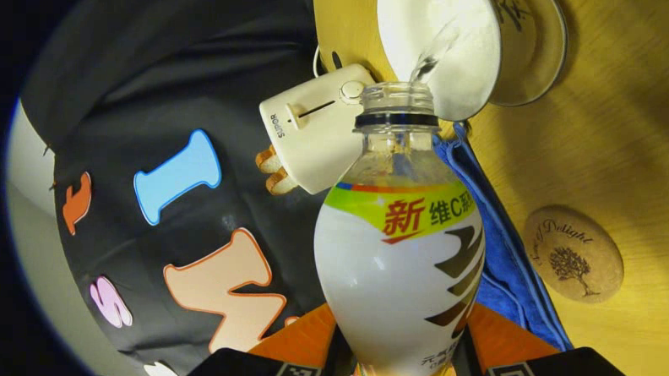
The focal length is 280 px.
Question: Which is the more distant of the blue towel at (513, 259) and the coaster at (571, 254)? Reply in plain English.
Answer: It's the blue towel.

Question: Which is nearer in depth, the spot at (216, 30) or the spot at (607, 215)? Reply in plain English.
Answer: Looks like the spot at (607, 215).

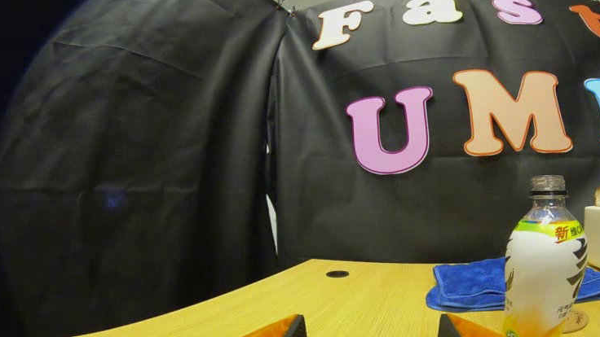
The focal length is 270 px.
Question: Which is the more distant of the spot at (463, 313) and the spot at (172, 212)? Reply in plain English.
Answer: It's the spot at (172, 212).

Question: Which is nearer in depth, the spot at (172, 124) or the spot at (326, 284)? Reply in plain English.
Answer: Looks like the spot at (326, 284).

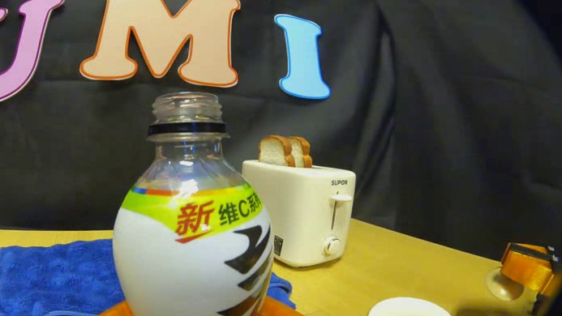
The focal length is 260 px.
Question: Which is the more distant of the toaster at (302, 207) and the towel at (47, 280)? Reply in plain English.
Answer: It's the toaster.

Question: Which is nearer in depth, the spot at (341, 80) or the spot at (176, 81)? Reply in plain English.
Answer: Looks like the spot at (176, 81).

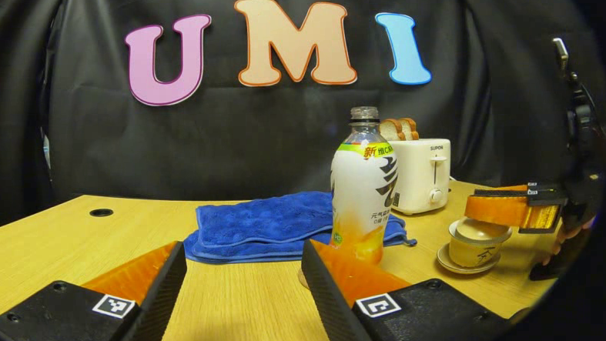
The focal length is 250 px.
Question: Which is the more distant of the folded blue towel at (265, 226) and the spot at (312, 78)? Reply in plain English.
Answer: It's the spot at (312, 78).

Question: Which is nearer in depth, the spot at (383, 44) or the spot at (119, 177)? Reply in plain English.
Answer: Looks like the spot at (119, 177).

